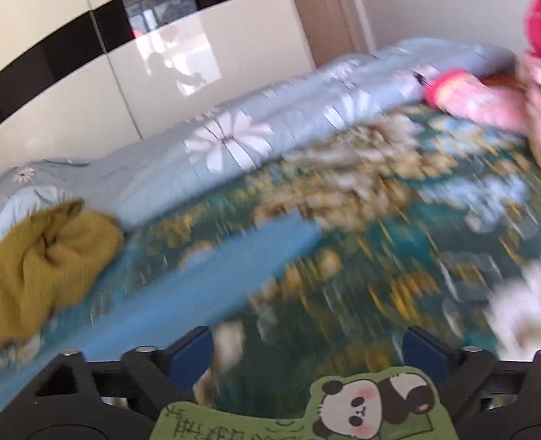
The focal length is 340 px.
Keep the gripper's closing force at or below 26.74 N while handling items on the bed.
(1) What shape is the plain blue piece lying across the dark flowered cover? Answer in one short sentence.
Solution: It is a long, narrow strip.
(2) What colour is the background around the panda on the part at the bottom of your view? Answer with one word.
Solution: Green
(3) Need the closer of the point at (281, 371) and the white wardrobe located at (119, 50) to the camera.
Solution: the point at (281, 371)
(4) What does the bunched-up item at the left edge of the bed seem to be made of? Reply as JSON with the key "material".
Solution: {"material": "fabric"}
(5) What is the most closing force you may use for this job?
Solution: At most 26.74 N
(6) What's the depth of the floral bedspread located at (375, 261) in this frame? Use centimetres.
Solution: approx. 32.4 cm
(7) Depth of the point at (119, 180) from the viewer? Use centimetres.
Solution: approx. 92.2 cm
